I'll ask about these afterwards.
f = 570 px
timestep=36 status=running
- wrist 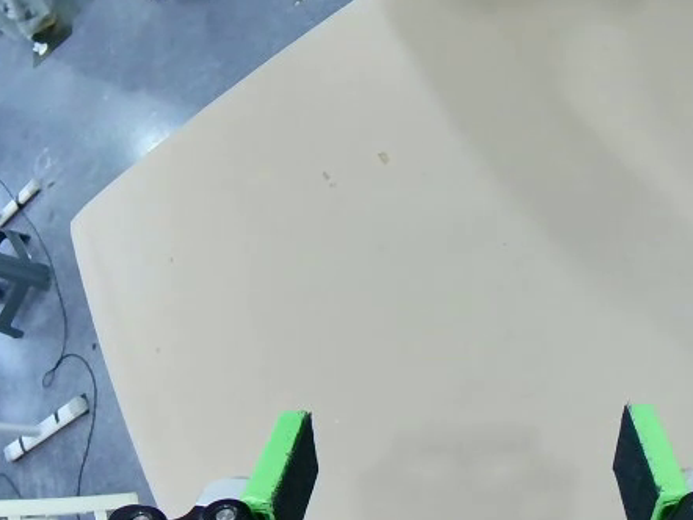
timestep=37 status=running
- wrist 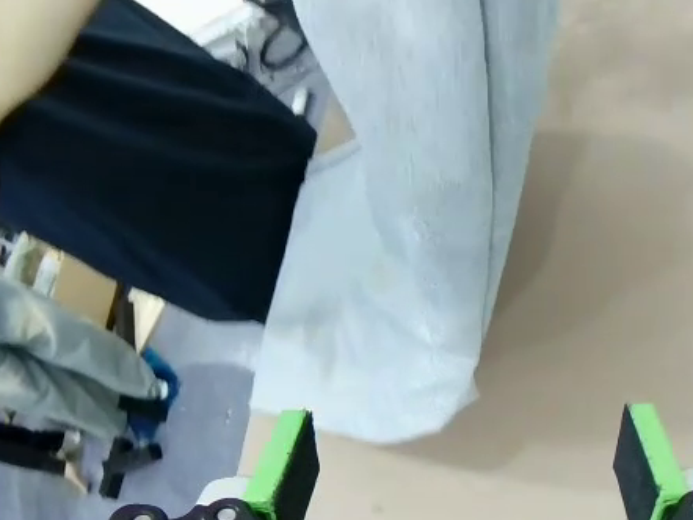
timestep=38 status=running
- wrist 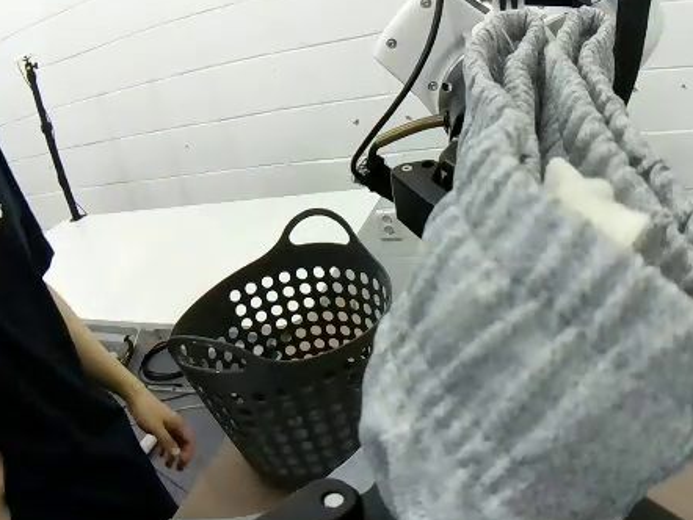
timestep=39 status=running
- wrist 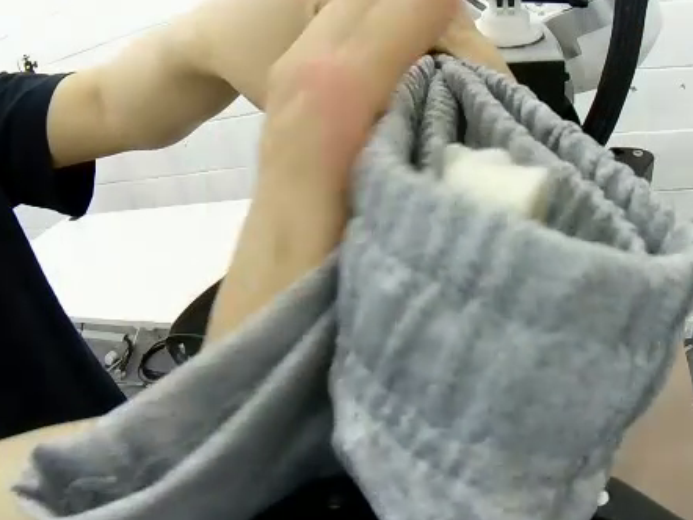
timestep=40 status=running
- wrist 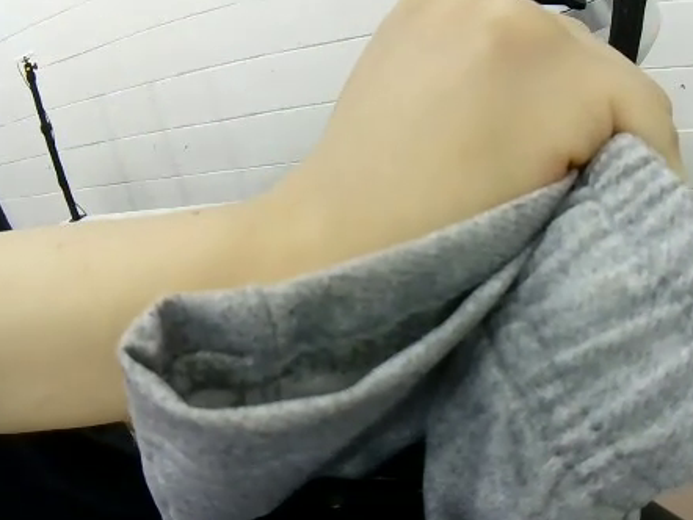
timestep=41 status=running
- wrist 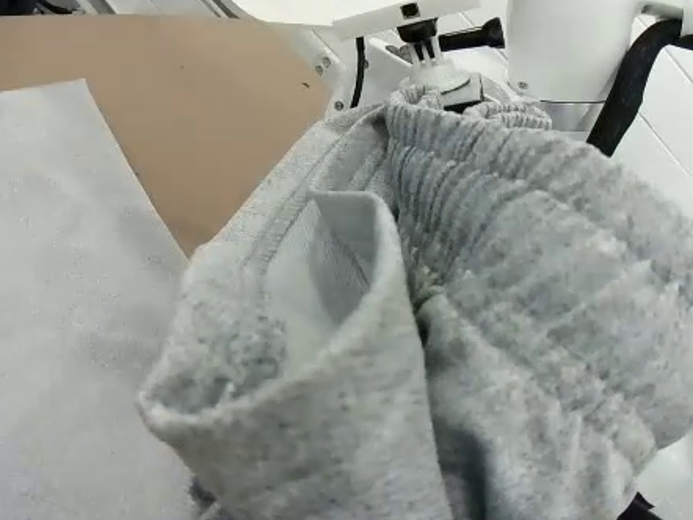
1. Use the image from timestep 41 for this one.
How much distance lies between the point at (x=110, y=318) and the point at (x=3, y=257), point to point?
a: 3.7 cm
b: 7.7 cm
b: 7.7 cm
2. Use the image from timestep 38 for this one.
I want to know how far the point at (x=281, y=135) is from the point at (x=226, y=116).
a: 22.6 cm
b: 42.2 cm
a: 22.6 cm
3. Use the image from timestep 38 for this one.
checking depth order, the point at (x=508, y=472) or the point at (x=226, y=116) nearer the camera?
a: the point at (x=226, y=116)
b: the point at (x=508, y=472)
b: the point at (x=508, y=472)
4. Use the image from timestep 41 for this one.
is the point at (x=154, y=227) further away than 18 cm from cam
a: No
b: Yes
b: Yes
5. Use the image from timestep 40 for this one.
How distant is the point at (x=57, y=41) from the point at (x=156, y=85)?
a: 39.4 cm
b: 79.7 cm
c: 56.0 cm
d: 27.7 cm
c: 56.0 cm
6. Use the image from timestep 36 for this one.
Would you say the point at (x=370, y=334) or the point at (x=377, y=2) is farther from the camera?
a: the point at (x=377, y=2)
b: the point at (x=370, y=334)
a: the point at (x=377, y=2)
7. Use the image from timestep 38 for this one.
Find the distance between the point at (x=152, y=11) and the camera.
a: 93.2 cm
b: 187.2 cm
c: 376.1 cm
b: 187.2 cm
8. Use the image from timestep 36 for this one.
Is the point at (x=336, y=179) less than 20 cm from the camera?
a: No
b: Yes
a: No
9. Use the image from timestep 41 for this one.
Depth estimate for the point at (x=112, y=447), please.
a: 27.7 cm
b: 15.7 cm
a: 27.7 cm
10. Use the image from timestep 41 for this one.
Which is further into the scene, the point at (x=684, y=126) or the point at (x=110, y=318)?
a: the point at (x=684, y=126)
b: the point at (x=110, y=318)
a: the point at (x=684, y=126)
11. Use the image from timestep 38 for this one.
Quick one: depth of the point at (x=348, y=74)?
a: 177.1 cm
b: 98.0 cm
a: 177.1 cm
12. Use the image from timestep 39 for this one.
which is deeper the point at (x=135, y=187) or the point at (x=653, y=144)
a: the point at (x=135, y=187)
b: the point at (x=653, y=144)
a: the point at (x=135, y=187)
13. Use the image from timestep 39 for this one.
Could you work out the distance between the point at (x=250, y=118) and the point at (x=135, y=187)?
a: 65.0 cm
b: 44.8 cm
a: 65.0 cm
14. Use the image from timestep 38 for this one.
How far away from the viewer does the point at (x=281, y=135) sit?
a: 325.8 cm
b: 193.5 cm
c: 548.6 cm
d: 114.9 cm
b: 193.5 cm
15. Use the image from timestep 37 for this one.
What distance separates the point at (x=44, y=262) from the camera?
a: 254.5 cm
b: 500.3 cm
a: 254.5 cm
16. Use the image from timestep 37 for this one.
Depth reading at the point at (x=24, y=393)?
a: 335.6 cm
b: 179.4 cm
b: 179.4 cm
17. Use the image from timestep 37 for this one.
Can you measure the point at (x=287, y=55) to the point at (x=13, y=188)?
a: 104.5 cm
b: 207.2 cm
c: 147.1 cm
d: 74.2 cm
b: 207.2 cm
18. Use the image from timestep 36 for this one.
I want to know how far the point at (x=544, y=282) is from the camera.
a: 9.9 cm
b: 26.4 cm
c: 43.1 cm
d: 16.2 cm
c: 43.1 cm
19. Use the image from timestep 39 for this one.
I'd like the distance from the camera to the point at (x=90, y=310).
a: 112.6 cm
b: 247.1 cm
a: 112.6 cm
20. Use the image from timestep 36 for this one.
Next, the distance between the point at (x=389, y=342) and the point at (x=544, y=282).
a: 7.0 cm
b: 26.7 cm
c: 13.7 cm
c: 13.7 cm
